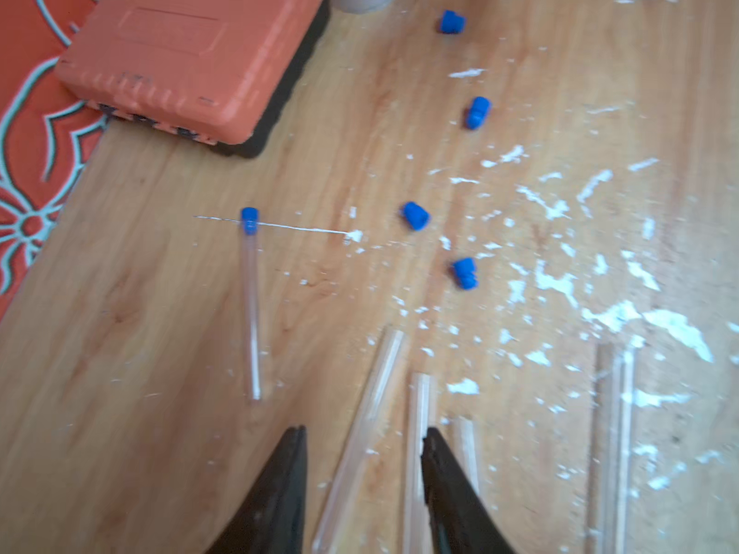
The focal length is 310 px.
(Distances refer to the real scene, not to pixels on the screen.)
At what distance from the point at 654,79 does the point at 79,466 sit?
1.848ft

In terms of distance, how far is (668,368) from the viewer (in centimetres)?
19.5

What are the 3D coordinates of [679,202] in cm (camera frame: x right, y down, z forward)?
(21.4, -4.8, 21.5)

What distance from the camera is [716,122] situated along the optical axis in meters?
0.221

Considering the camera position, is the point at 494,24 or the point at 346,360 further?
the point at 494,24

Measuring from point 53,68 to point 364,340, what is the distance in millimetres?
464

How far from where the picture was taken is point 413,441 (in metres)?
0.218

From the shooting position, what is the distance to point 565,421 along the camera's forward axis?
201mm

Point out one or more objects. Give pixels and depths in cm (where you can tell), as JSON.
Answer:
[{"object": "capped clear test tube", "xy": [252, 311]}, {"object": "orange plastic case", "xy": [186, 62], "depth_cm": 28.7}]

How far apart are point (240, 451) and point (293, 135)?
269mm

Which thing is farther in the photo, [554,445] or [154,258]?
[154,258]

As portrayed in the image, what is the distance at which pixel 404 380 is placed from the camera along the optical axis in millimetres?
229

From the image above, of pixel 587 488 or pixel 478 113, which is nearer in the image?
pixel 587 488

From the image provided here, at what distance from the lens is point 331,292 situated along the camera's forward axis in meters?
0.259

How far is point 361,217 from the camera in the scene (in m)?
0.269

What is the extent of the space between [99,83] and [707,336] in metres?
0.545

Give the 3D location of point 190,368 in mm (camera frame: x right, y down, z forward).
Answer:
(-156, 74, 272)

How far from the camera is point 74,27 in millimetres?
356
